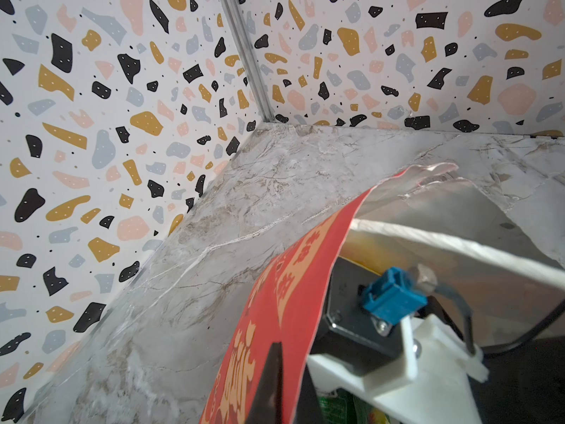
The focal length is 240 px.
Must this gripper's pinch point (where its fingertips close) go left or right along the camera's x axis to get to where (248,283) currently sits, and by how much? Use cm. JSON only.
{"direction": "left", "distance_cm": 6.3}

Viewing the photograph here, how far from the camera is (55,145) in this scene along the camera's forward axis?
1.282ft

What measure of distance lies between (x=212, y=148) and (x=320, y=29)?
1.209ft

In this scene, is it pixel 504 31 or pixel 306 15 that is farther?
pixel 306 15

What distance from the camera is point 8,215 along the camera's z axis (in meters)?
0.36

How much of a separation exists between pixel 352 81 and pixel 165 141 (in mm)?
460

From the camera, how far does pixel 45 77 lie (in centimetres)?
36.8

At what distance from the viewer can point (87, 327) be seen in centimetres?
47.1

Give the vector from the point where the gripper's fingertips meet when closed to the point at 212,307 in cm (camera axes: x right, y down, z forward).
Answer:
(-12.3, 9.9, 30.9)

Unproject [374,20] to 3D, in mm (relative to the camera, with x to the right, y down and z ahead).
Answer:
(186, -359, 485)

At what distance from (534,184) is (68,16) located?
77.3cm

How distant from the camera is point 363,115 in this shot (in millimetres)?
633

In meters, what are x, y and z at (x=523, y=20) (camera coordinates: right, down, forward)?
(0.393, -0.291, 0.385)

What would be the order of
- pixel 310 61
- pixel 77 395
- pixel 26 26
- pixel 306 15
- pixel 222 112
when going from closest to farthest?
pixel 26 26 → pixel 77 395 → pixel 306 15 → pixel 310 61 → pixel 222 112

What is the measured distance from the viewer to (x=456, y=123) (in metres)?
0.54

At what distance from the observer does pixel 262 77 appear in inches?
27.80

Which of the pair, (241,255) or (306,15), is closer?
(241,255)

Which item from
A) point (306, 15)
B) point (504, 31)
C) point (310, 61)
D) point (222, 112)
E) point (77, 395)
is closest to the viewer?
point (77, 395)

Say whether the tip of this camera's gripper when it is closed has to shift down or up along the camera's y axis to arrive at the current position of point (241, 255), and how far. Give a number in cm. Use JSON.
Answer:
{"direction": "down", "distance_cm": 2.5}

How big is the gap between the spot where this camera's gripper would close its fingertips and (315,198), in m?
0.41

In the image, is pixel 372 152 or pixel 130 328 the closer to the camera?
pixel 130 328

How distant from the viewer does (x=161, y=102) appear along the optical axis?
51.4cm

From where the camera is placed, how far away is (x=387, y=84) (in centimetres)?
55.2

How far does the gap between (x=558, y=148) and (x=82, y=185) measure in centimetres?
84.2

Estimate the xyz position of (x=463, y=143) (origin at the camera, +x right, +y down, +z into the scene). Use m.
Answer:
(0.366, -0.127, 0.471)

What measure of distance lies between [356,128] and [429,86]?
16.8 cm

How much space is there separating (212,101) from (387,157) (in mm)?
444
